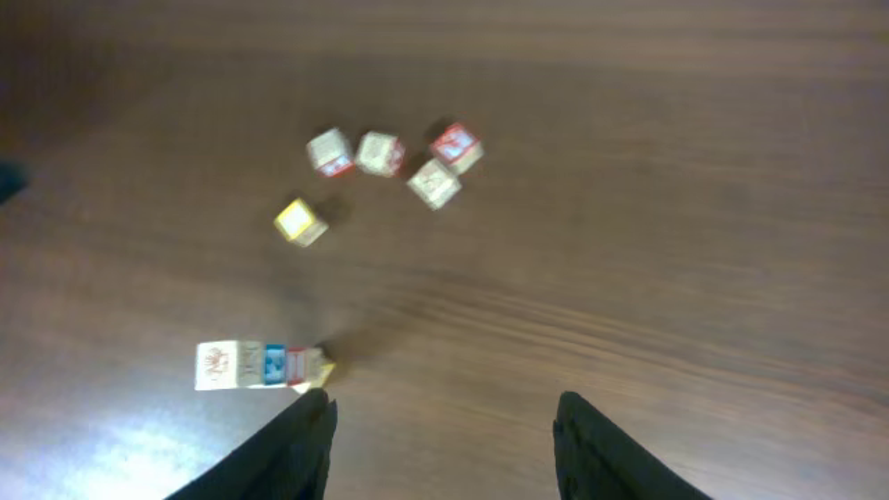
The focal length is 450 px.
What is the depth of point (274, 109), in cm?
50.5
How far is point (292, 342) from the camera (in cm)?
44.1
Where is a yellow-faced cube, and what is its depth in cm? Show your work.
Pixel: (300, 227)
Edges: (284, 210), (313, 239)
Apparent span = √((313 − 284)² + (239 − 210)²) = 41 px
True span ≈ 4.0 cm
Depth = focal length × true span ÷ apparent span = 450 × 4.0 ÷ 41 = 43.9 cm
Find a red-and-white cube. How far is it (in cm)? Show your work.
Pixel: (459, 150)
Edges: (443, 134), (473, 164)
Apparent span = √((473 − 443)² + (164 − 134)²) = 42 px
True span ≈ 3.9 cm
Depth = focal length × true span ÷ apparent span = 450 × 3.9 ÷ 42 = 41.8 cm
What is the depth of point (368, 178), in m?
0.46
